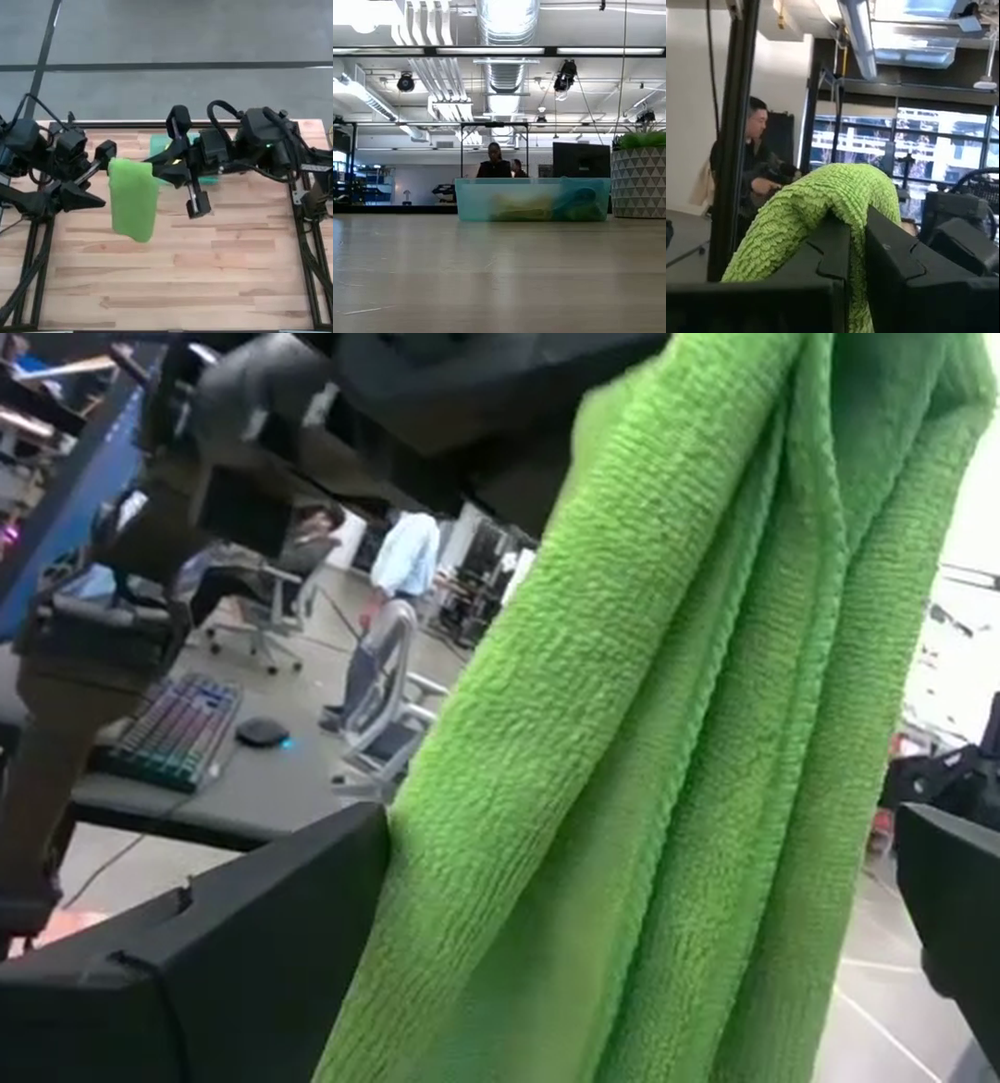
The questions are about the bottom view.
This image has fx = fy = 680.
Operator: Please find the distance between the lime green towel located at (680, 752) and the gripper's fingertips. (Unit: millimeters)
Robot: 14
